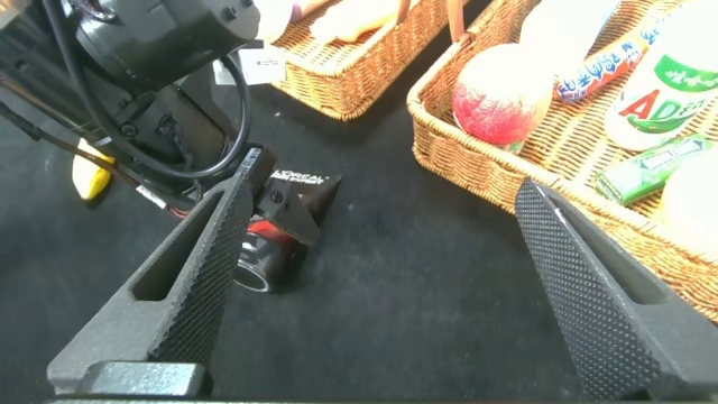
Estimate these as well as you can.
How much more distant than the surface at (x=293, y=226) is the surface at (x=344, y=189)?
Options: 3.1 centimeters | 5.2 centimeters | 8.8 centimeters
8.8 centimeters

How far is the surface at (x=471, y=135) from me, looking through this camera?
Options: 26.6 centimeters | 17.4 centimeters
26.6 centimeters

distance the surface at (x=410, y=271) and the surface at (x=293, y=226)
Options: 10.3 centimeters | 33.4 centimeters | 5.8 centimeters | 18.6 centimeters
10.3 centimeters

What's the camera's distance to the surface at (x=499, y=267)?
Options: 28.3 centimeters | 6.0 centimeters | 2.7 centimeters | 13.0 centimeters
28.3 centimeters

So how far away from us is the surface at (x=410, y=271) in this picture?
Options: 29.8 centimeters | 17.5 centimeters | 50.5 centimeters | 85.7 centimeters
29.8 centimeters

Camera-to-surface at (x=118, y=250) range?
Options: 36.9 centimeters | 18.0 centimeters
36.9 centimeters

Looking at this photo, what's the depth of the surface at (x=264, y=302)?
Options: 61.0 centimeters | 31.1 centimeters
31.1 centimeters

